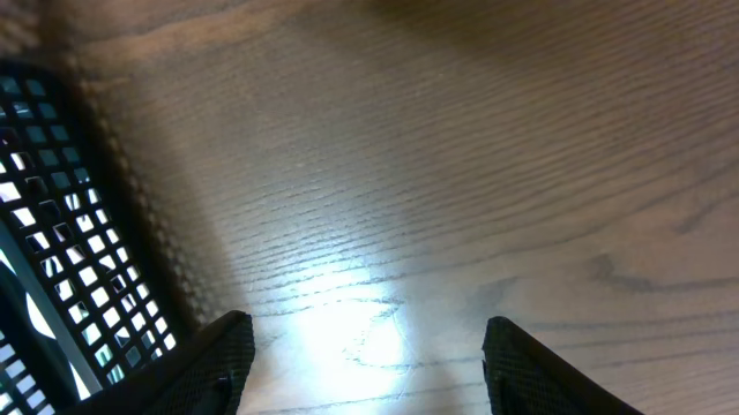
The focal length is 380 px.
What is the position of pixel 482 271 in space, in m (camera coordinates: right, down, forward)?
(0.073, 0.041, 0.236)

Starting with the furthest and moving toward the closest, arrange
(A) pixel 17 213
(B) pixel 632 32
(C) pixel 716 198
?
(C) pixel 716 198 > (B) pixel 632 32 > (A) pixel 17 213

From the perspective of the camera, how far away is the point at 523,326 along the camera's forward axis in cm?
24.5

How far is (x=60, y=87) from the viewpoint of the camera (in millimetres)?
210

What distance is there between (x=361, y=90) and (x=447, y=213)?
0.289 feet

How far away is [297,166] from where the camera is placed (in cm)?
22.3

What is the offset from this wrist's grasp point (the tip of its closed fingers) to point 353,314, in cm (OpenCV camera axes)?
(-0.8, 3.7, 15.2)

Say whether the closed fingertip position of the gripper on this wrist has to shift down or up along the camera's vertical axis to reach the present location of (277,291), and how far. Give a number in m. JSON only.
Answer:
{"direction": "down", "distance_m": 0.021}

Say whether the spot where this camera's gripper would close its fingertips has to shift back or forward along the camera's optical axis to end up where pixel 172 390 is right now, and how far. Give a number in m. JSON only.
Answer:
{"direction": "back", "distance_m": 0.035}

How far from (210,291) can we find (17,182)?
0.118 metres

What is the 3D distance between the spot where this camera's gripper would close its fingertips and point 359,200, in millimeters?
137

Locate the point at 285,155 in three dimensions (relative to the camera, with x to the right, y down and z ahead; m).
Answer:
(-0.047, -0.030, 0.221)

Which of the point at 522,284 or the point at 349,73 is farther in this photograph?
the point at 522,284

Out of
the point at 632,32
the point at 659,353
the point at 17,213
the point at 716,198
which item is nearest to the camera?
the point at 17,213

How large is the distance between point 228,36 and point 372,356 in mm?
219

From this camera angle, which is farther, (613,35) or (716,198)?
(716,198)

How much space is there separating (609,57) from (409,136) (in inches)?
4.53

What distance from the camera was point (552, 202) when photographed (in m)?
0.223

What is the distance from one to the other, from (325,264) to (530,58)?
169mm

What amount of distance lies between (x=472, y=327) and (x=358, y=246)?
9.4cm

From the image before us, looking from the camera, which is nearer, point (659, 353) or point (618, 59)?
point (618, 59)

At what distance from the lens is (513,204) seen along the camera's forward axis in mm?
224

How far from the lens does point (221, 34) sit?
205mm

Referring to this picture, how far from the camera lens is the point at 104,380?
6.75 inches

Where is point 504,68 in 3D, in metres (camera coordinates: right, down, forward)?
(0.076, -0.075, 0.204)

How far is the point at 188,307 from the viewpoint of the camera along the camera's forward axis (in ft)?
0.818

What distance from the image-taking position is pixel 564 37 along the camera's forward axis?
0.654 feet
